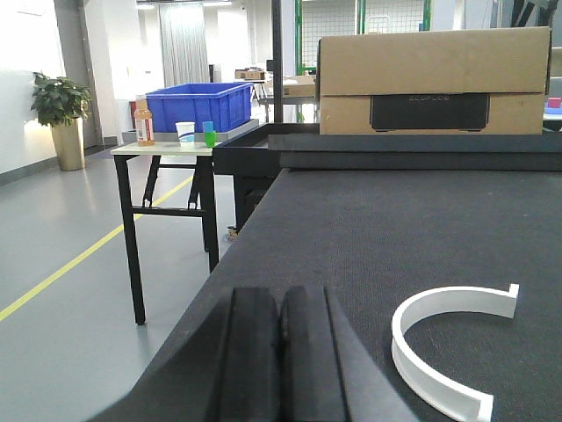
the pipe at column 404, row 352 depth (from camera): 0.337 m
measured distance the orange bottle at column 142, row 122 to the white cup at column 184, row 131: 0.177 m
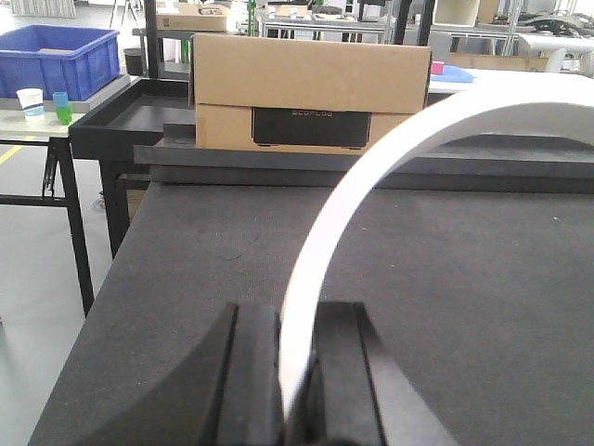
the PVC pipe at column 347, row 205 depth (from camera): 0.107 m
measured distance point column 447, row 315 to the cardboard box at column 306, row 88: 0.515 m
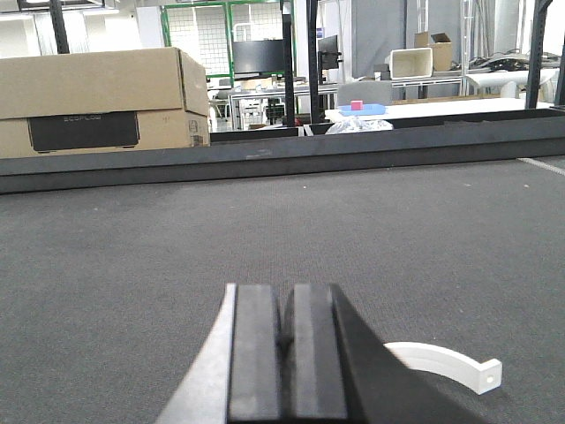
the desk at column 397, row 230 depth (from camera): 0.618 m
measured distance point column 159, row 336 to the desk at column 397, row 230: 0.355 m
